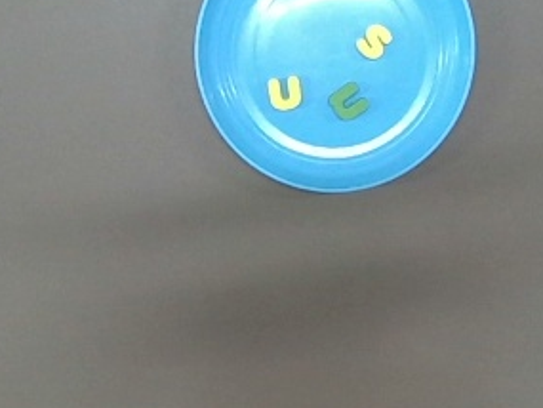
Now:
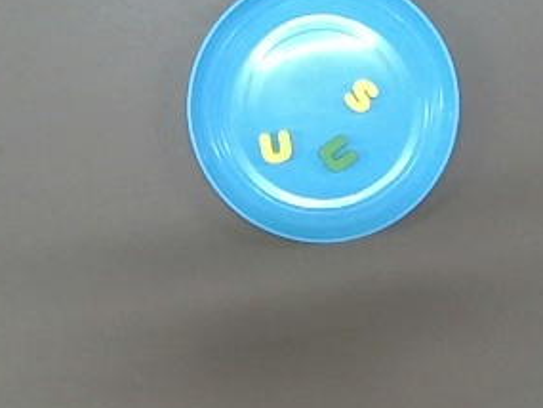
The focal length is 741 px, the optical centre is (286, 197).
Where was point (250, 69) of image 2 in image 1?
[260, 12]
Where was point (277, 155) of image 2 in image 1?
[286, 102]
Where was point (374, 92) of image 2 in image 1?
[387, 38]
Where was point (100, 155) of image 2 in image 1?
[103, 99]
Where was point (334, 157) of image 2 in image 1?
[345, 105]
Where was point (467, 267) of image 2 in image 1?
[477, 221]
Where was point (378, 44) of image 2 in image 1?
out of view
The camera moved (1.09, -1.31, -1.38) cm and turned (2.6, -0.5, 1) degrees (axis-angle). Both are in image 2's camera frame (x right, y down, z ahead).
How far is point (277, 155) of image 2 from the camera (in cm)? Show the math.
Same point in image 1: (286, 102)
Lens distortion: small
Corrected for the turn = (286, 102) rotated by (-2.6, 0.5, -1) degrees = (291, 136)
Parallax in y = 136 - 155 = -19 px
Pixels from centre = 136 - 197 = -61 px
Depth = (focal length * move down - pixels from centre * move ahead) / parallax = (741 * (-1.31) - (-61) * (-1.38)) / (-19) = (-970.71 - 84.18) / (-19) = -1054.89 / (-19) = 55.5 cm
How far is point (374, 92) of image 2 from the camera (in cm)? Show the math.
Same point in image 1: (387, 38)
Lens distortion: small
Corrected for the turn = (387, 38) rotated by (-2.6, 0.5, -1) degrees = (390, 71)
Parallax in y = 71 - 92 = -21 px
Pixels from centre = 71 - 197 = -126 px
Depth = (focal length * move down - pixels from centre * move ahead) / parallax = (741 * (-1.31) - (-126) * (-1.38)) / (-21) = (-970.71 - 173.88) / (-21) = -1144.59 / (-21) = 54.5 cm
